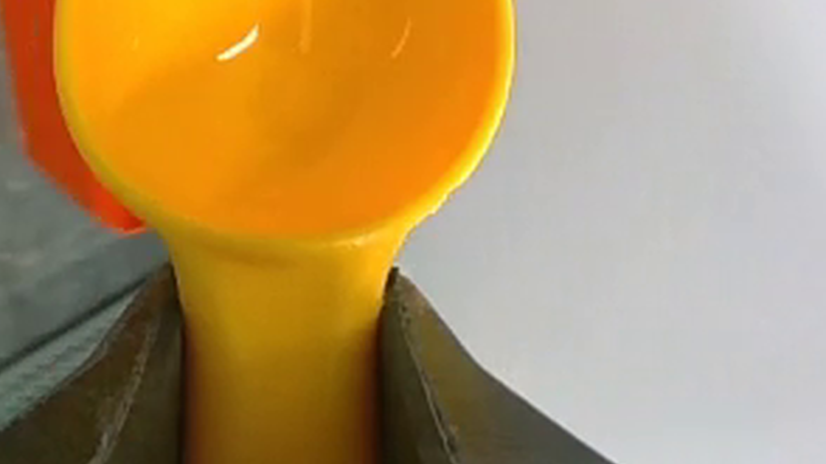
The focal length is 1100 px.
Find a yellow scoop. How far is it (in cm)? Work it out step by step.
Location: (282, 12)
Endpoints: (82, 147), (484, 147)
Apparent size = 484 − 82 = 402 px
Actual size ≈ 4.5 cm
Depth = focal length × actual size ÷ apparent size = 1100 × 4.5 ÷ 402 = 12.3 cm
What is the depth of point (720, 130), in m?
0.573
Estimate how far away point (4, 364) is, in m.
0.581
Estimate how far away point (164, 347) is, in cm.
11.3
